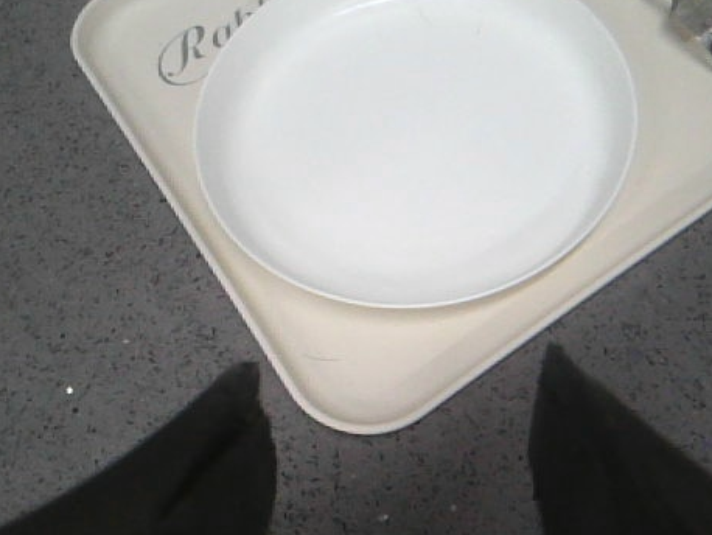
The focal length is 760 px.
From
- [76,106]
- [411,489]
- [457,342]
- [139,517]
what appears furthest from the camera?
[76,106]

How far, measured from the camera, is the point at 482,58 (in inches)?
13.65

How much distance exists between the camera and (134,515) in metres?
0.078

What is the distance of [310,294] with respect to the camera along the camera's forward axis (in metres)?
0.307

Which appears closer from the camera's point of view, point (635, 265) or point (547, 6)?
point (635, 265)

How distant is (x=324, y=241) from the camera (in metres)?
0.315

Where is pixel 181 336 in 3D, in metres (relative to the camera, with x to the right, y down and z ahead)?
(-0.068, 0.027, 0.307)

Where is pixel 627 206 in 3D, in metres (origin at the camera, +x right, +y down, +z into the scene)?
(0.110, -0.025, 0.304)

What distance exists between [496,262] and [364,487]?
99mm

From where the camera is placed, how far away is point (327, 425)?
0.273 meters

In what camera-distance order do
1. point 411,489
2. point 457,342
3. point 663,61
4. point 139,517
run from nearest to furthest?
point 139,517 < point 411,489 < point 457,342 < point 663,61

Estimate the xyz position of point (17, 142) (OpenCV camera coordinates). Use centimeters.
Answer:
(-15.6, -5.8, 36.7)

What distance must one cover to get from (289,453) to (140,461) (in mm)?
196

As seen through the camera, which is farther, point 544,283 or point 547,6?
point 547,6

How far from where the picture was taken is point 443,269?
301 mm

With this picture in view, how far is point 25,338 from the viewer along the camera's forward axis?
0.317 m

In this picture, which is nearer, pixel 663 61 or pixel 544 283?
pixel 544 283

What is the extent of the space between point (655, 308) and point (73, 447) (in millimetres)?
222

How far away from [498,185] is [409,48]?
0.286 ft

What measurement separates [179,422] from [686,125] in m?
0.285

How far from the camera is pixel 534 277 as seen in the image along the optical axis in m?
0.295

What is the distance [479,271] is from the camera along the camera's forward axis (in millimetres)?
298
